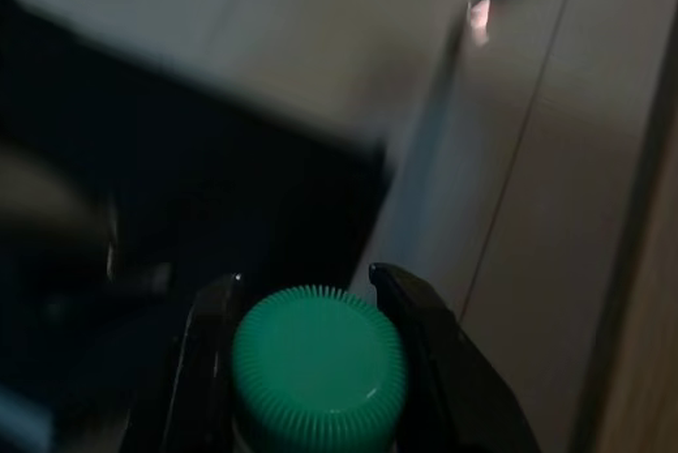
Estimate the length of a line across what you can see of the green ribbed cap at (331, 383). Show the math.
True size ≈ 2.6 cm
Edges: (235, 383), (406, 383)
Apparent size = 406 − 235 = 171 px
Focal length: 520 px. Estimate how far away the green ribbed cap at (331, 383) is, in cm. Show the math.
Depth = focal length × true size ÷ apparent size = 520 × 2.6 ÷ 171 = 7.9 cm
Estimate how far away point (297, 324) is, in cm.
8.5
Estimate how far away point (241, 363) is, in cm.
8.0
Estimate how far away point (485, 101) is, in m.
0.914
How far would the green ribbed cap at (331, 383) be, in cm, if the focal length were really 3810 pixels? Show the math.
Depth = focal length × true size ÷ apparent size = 3810 × 2.6 ÷ 171 = 57.9 cm
